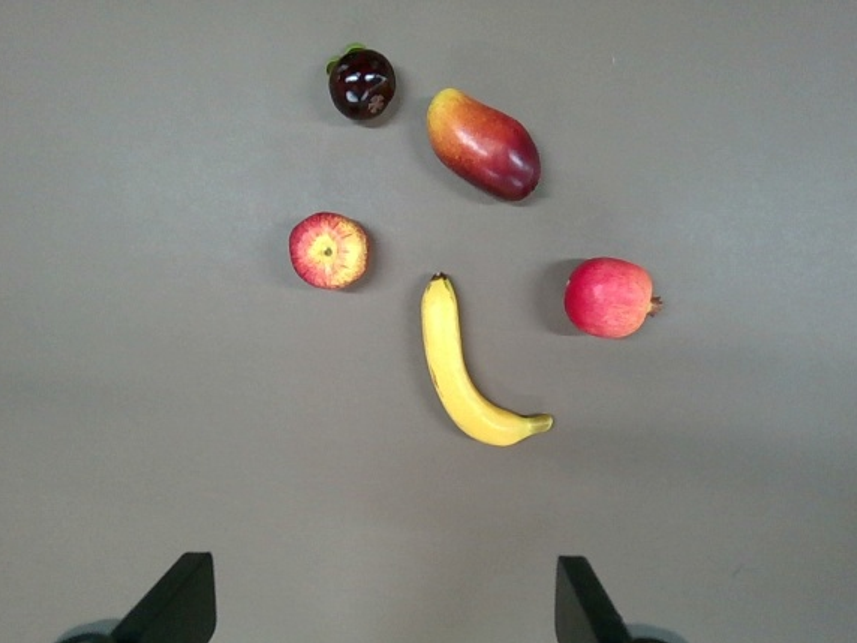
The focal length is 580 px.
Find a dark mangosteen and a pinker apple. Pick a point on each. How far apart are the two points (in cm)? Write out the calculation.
Dark mangosteen: pixel (360, 83), depth ≈ 51.3 cm
Pinker apple: pixel (610, 297), depth ≈ 51.2 cm
Difference across the image ≈ 29.2 cm
Depth difference = 51.3 − 51.2 = 0.1 cm
Total distance = √(difference across the image² + depth difference²) = √(29.2² + 0.1²) = 29.2 cm
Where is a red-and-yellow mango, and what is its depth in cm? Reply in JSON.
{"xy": [484, 143], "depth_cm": 51.0}
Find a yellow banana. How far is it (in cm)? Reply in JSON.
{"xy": [462, 367], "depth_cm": 57.1}
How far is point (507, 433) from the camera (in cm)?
58.3
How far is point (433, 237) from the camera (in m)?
0.581
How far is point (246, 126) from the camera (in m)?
0.570
